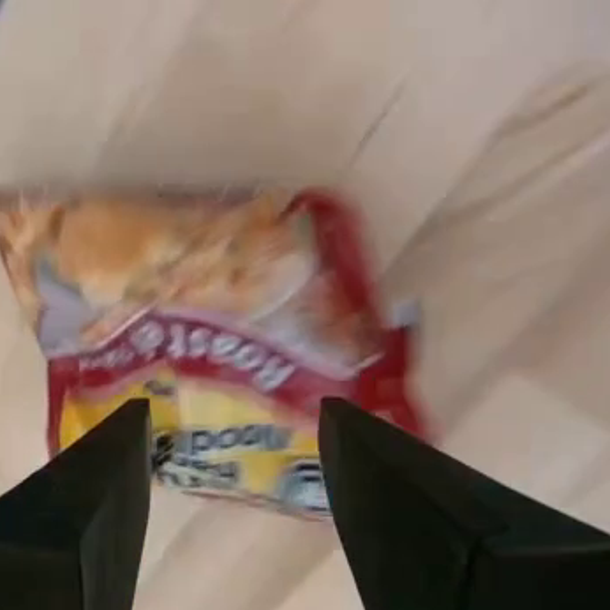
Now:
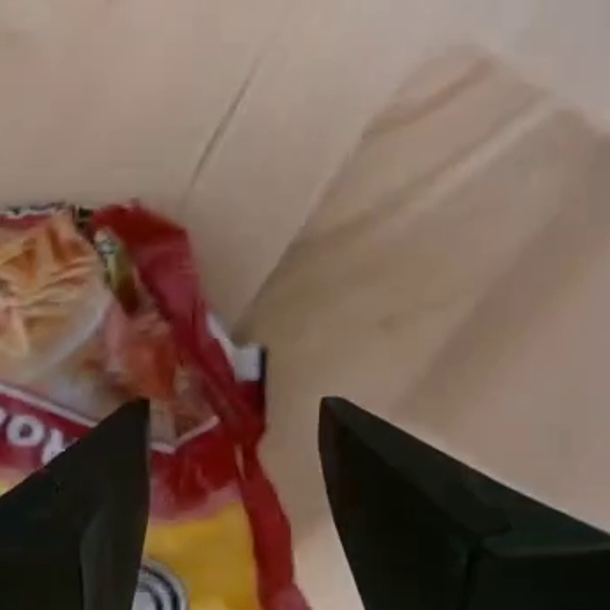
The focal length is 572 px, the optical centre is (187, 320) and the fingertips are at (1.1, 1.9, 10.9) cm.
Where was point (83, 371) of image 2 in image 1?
[297, 314]
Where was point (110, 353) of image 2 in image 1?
[315, 301]
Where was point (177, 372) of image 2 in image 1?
[349, 319]
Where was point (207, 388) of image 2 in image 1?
[369, 332]
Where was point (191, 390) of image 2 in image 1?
[358, 333]
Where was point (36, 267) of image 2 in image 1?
[258, 235]
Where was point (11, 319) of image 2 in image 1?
[244, 274]
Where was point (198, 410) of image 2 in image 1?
[364, 348]
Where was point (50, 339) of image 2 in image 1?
[272, 289]
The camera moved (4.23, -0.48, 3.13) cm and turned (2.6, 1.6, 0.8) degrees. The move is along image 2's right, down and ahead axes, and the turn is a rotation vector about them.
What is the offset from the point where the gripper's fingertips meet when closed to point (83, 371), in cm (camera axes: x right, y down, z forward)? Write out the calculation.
Same point in image 1: (297, 314)
Lens distortion: small
Corrected for the turn = (297, 314) rotated by (-2.6, -1.6, -0.8) degrees = (281, 339)
Shift in x = 281 - 83 = 198 px
Pixels from centre = 281 - 187 = 94 px
Depth = (focal length * move right - pixels from centre * move ahead) / shift = (572 * 4.23 - 94 * 3.13) / 198 = (2419.56 - 294.22) / 198 = 2125.34 / 198 = 10.7 cm
Right of the camera = (x - centre x) * depth / focal length = (83 - 187) * 10.7 / 572 = -1.9 cm
Down from the camera = (y - centre y) * depth / focal length = (371 - 320) * 10.7 / 572 = 1.0 cm
Offset = (right, down, depth) - fingertips = (-1.9, 1.0, 10.7) - (1.1, 1.9, 10.9) = (-3.0, -0.9, -0.2) cm
Between the fingers? maybe
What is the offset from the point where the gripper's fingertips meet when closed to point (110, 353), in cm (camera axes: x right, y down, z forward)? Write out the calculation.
Same point in image 1: (315, 301)
Lens distortion: small
Corrected for the turn = (315, 301) rotated by (-2.6, -1.6, -0.8) degrees = (298, 325)
Shift in x = 298 - 110 = 188 px
Pixels from centre = 298 - 187 = 111 px
Depth = (focal length * move right - pixels from centre * move ahead) / shift = (572 * 4.23 - 111 * 3.13) / 188 = (2419.56 - 347.43) / 188 = 2072.13 / 188 = 11.0 cm
Right of the camera = (x - centre x) * depth / focal length = (110 - 187) * 11.0 / 572 = -1.5 cm
Down from the camera = (y - centre y) * depth / focal length = (353 - 320) * 11.0 / 572 = 0.6 cm
Offset = (right, down, depth) - fingertips = (-1.5, 0.6, 11.0) - (1.1, 1.9, 10.9) = (-2.6, -1.3, 0.1) cm
Between the fingers? maybe
